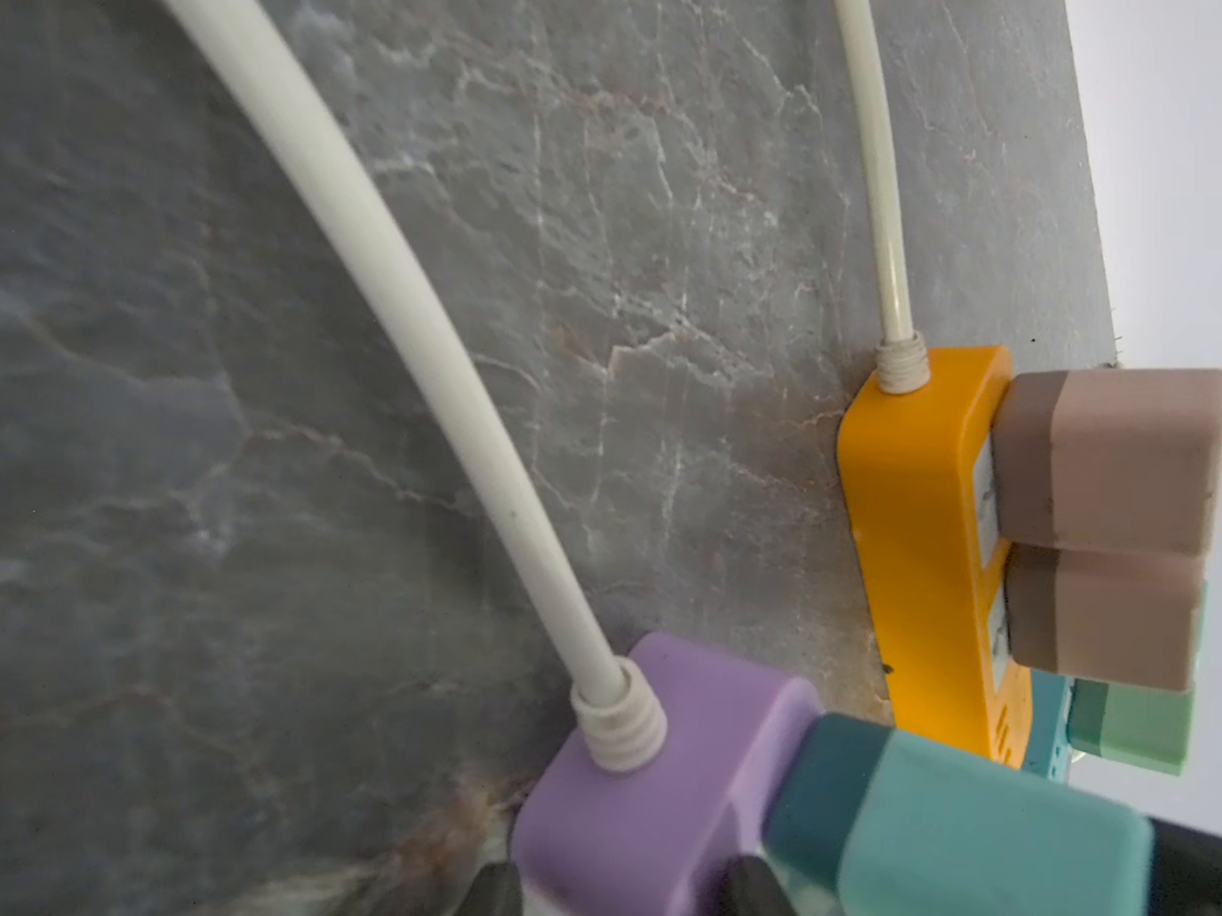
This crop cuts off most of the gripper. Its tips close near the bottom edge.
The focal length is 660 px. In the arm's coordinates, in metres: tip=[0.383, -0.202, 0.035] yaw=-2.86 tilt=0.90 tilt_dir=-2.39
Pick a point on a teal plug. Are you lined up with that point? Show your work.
Teal plug: at (980, 879)
Where the gripper would land if it went straight down: (603, 905)
Offset right in the image ≈ 0.025 m
Offset up in the image ≈ 0.010 m
Image right, in the arm's axes = (cos(yaw), sin(yaw)) = (cos(-2.86), sin(-2.86)) = (-0.961, -0.278)
Image up, in the arm's axes = (-sin(yaw), cos(yaw)) = (0.278, -0.961)
Move = offset right × image right + offset up × image up = 0.025 × (-0.961, -0.278) + 0.010 × (0.278, -0.961) = (-0.021, -0.017) m
Goal = tip + move = (0.383, -0.202) + (-0.021, -0.017) = (0.362, -0.219) m
Length of the move = √((-0.021)² + (-0.017)²) = 0.027 m
Lined up (within 0.02 m)? 0.027 ≥ 0.02, so no
